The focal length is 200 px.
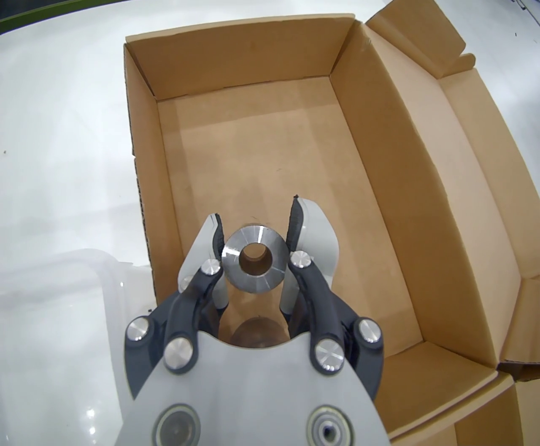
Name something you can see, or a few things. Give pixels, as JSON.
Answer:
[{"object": "steel ring", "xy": [252, 281]}]

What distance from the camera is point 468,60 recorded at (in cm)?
24.4

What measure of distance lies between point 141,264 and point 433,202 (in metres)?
0.25

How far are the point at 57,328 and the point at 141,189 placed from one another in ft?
0.52

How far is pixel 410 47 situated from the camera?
0.684ft

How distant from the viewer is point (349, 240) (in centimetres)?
19.5

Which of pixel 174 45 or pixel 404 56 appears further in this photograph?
pixel 404 56

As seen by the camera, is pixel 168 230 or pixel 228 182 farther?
pixel 228 182

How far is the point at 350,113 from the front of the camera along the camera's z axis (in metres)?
0.22

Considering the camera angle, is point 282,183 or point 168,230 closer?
point 168,230

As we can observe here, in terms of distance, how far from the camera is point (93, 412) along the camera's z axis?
15.1 centimetres

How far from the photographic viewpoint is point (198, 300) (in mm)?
75

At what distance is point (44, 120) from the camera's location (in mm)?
202

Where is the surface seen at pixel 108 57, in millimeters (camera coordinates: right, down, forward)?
(-185, -189, 225)

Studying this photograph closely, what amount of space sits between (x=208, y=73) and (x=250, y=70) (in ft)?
0.14

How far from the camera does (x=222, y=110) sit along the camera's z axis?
0.700ft

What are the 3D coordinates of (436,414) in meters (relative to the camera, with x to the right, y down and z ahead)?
(0.111, 0.127, 0.110)

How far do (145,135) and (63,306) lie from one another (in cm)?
16.6
